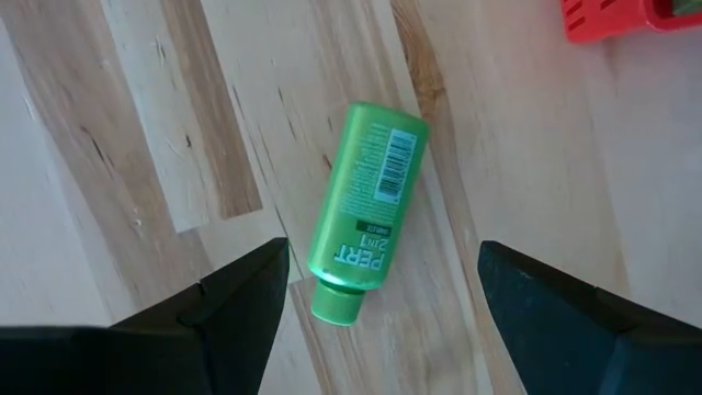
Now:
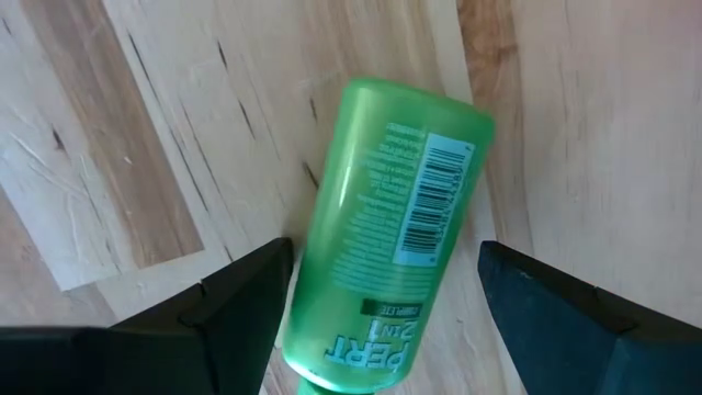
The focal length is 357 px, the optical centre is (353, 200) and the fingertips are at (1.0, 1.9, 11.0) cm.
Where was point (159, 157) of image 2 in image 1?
[242, 151]
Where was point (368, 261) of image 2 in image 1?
[359, 197]
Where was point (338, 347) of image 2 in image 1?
[342, 251]
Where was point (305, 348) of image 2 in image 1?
[321, 255]
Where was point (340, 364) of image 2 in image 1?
[343, 263]
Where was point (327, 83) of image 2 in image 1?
[337, 110]
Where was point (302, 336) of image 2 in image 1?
[321, 247]
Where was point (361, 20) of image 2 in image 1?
[355, 73]
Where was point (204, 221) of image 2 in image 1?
[264, 190]
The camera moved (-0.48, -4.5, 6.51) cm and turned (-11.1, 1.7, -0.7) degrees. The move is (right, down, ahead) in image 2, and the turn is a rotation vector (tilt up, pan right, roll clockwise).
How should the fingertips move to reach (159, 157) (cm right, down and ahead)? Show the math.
Match in image 1: (242, 151)
Lens distortion: small
With the camera's turn undone = (242, 151) rotated by (11.1, -1.7, 0.7) degrees = (226, 75)
Shift in y = 75 − 157 = -82 px
Pixels from centre = 75 − 200 = -125 px
Depth = (focal length × move down − pixels from centre × move ahead) ÷ shift = (357 × (-4.5) − (-125) × 6.51) ÷ (-82) = (-1606.5 − (-813.75)) ÷ (-82) = -792.75 ÷ (-82) = 9.7 cm
Right of the camera = (x − centre x) × depth ÷ focal length = (159 − 353) × 9.7 ÷ 357 = -5.3 cm
Down from the camera = (y − centre y) × depth ÷ focal length = (157 − 200) × 9.7 ÷ 357 = -1.2 cm
From the fingertips = (right, down, depth) − fingertips = (-5.3, -1.2, 9.7) − (1.0, 1.9, 11.0) = (-6.3, -3.1, -1.3) cm
Between the fingers? no
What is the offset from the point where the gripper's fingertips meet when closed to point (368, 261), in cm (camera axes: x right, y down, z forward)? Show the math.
Match in image 1: (359, 197)
Lens distortion: small
With the camera's turn undone = (359, 197) rotated by (11.1, -1.7, 0.7) degrees = (349, 127)
Shift in y = 127 − 261 = -134 px
Pixels from centre = 127 − 200 = -73 px
Depth = (focal length × move down − pixels from centre × move ahead) ÷ shift = (357 × (-4.5) − (-73) × 6.51) ÷ (-134) = (-1606.5 − (-475.23)) ÷ (-134) = -1131.27 ÷ (-134) = 8.4 cm
Right of the camera = (x − centre x) × depth ÷ focal length = (368 − 353) × 8.4 ÷ 357 = 0.4 cm
Down from the camera = (y − centre y) × depth ÷ focal length = (261 − 200) × 8.4 ÷ 357 = 1.4 cm
From the fingertips = (right, down, depth) − fingertips = (0.4, 1.4, 8.4) − (1.0, 1.9, 11.0) = (-0.6, -0.5, -2.6) cm
Between the fingers? maybe
